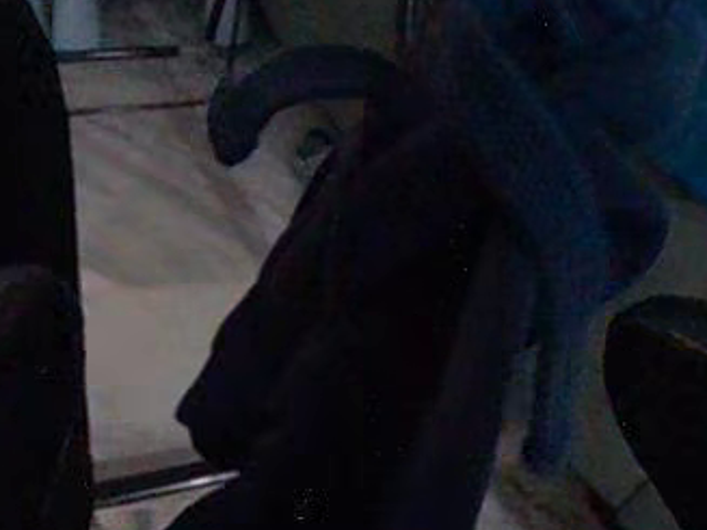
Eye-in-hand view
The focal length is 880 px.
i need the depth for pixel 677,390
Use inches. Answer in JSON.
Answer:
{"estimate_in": 3.5}
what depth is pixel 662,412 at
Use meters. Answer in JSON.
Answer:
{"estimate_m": 0.092}
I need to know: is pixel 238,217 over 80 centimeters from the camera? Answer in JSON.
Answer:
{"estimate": true}
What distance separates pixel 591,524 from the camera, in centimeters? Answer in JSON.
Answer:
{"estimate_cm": 97.4}
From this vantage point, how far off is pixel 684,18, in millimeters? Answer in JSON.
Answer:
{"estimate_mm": 138}
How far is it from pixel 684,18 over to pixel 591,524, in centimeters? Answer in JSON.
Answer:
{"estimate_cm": 91.9}
